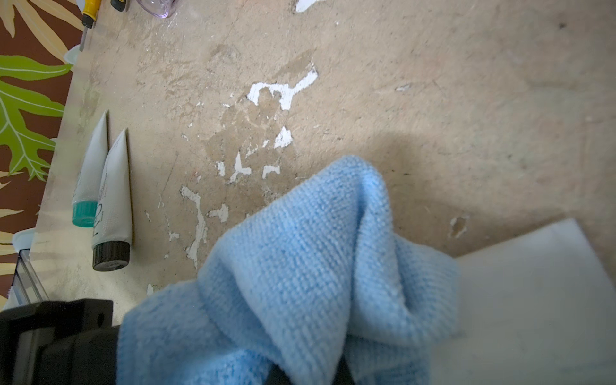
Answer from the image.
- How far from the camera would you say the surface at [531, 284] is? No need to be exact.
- 8 centimetres
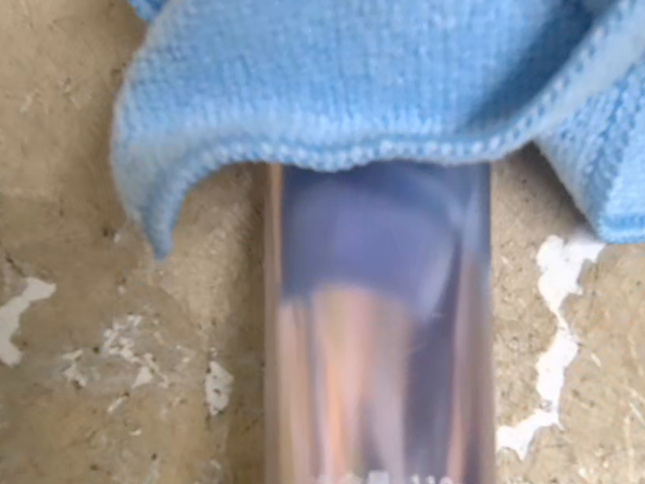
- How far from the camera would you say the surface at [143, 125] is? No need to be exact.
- 10 centimetres
